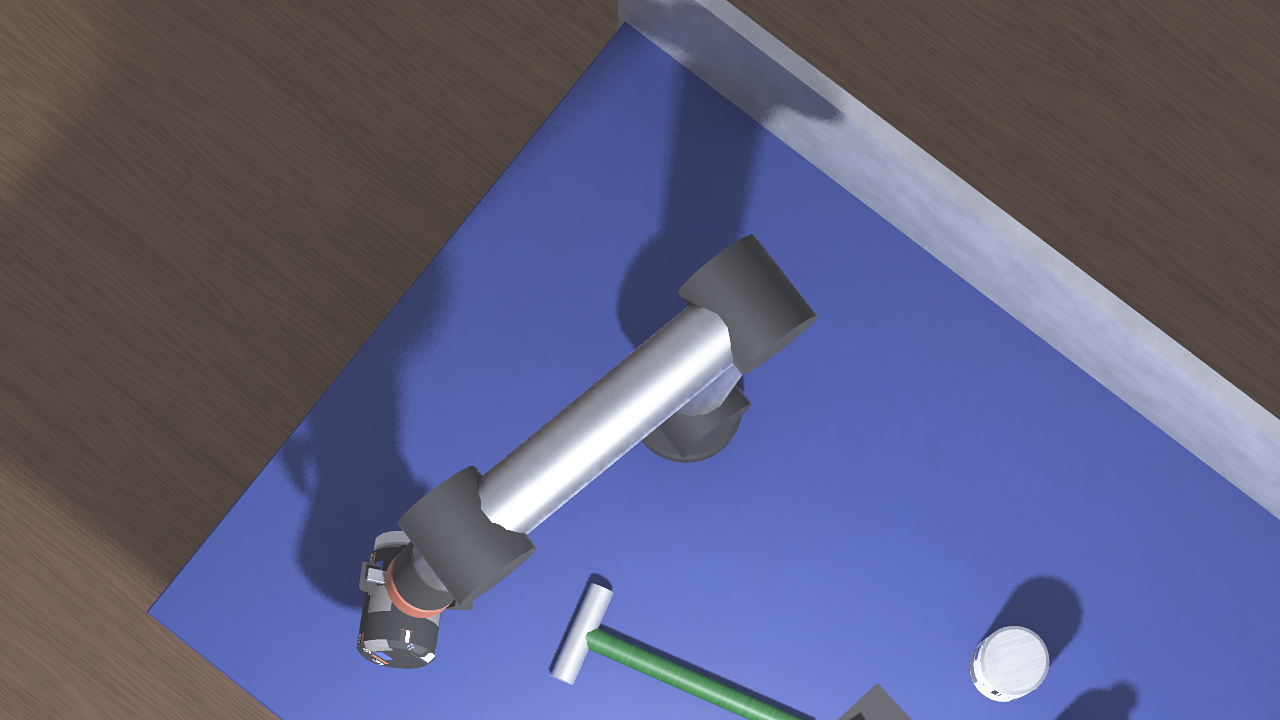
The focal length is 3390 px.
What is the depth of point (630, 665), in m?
3.70
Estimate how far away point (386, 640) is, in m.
3.52
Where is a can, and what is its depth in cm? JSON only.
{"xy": [1009, 663], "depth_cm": 361.1}
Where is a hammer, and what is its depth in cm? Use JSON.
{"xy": [649, 663], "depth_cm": 369.1}
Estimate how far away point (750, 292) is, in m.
3.32
